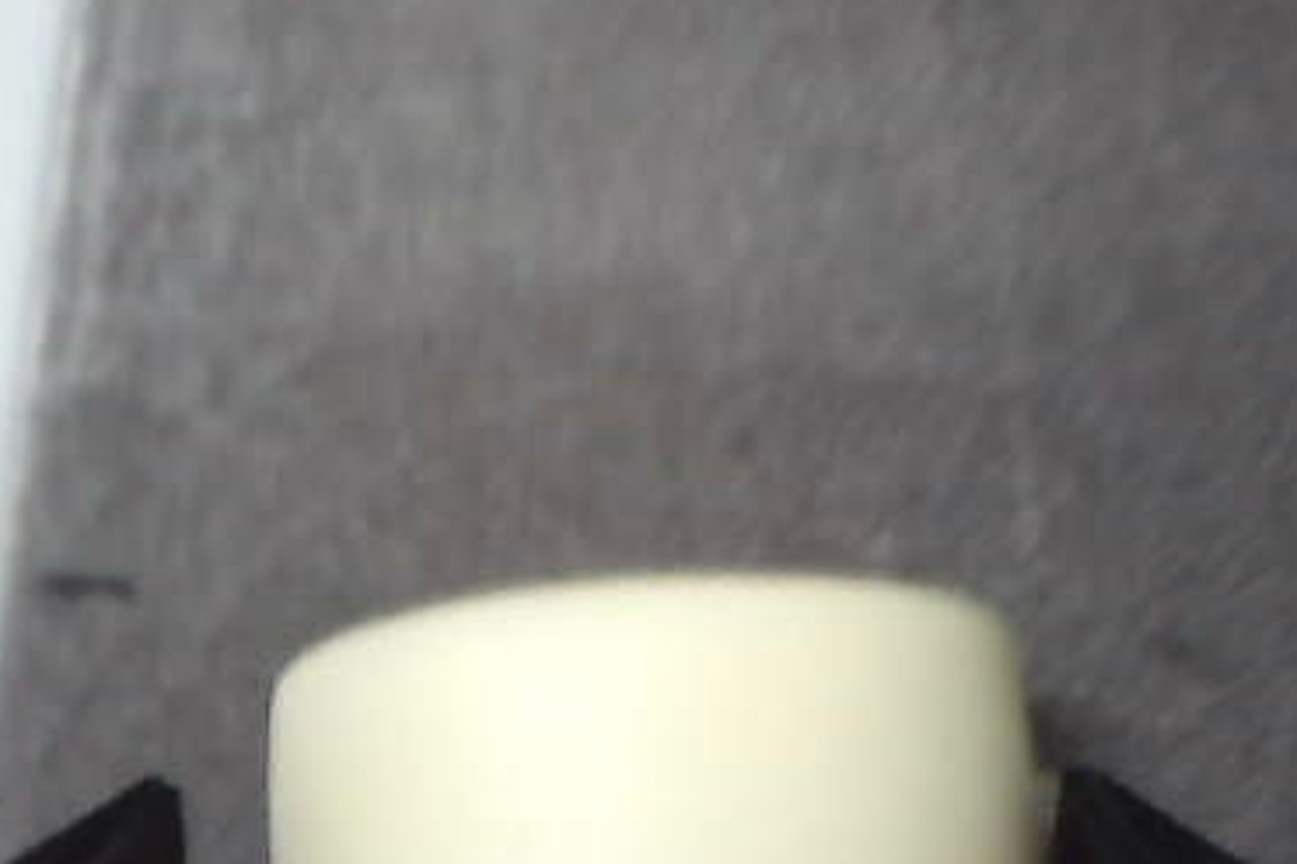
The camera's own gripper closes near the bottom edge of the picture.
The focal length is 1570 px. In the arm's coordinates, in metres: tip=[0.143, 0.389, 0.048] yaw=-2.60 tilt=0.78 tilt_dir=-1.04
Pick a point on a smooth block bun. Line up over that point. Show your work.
Smooth block bun: pixel (658, 823)
Spot straight below the gripper: (631, 827)
Gap right in the image ≈ 0.002 m
Gap up in the image ≈ -0.003 m
Image right, in the arm's axes = (cos(yaw), sin(yaw)) = (cos(-2.60), sin(-2.60)) = (-0.857, -0.516)
Image up, in the arm's axes = (-sin(yaw), cos(yaw)) = (0.516, -0.857)
Move = gap right * image right + gap up * image up = 0.002 * (-0.857, -0.516) + (-0.003) * (0.516, -0.857) = (-0.003, 0.002) m
New position = tip + move = (0.143, 0.389) + (-0.003, 0.002) = (0.140, 0.391) m
Length of the move = sqrt((-0.003)^2 + 0.002^2) = 0.004 m
Lined up before moving (within 0.02 m)? 0.004 < 0.02, so yes
